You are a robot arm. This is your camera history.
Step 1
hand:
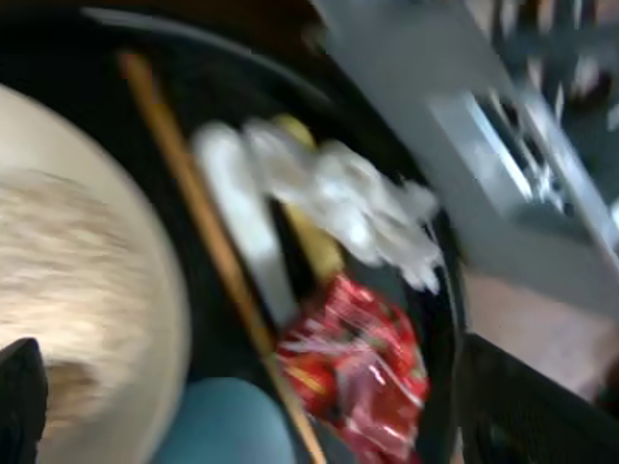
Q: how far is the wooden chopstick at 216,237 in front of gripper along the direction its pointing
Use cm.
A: 12.4 cm.
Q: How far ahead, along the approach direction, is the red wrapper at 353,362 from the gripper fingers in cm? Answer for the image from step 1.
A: 10.4 cm.
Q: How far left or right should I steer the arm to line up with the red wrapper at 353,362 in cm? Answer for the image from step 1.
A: Right 4.6 cm.
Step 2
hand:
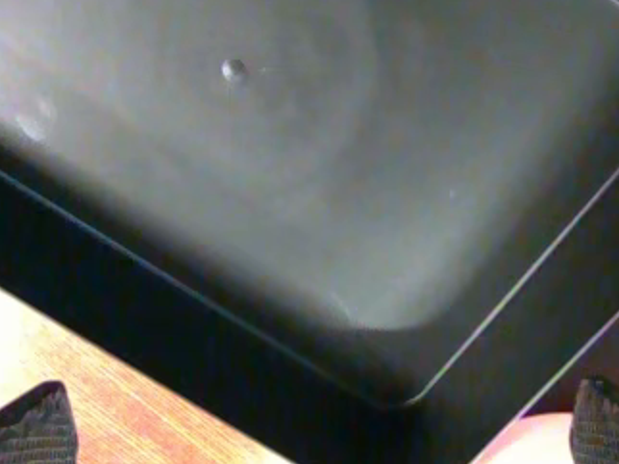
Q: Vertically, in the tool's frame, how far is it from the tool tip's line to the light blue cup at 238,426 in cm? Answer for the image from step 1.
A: Down 13.9 cm.
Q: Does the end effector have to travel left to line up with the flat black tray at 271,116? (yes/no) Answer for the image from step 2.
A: Yes.
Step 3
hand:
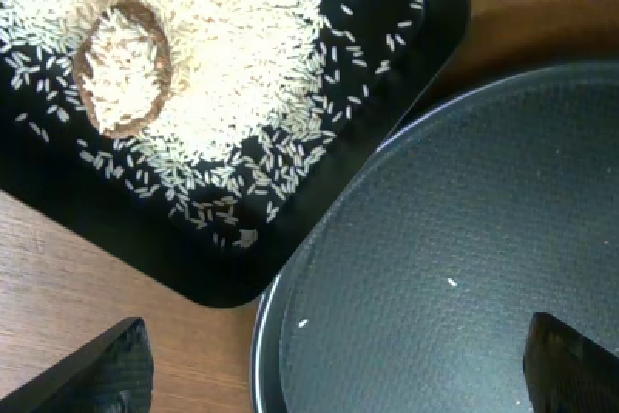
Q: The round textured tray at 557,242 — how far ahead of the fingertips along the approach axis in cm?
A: 15.7 cm.
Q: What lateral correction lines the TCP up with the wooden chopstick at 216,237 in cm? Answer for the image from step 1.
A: Left 1.7 cm.
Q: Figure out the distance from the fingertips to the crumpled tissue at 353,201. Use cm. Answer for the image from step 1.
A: 13.1 cm.
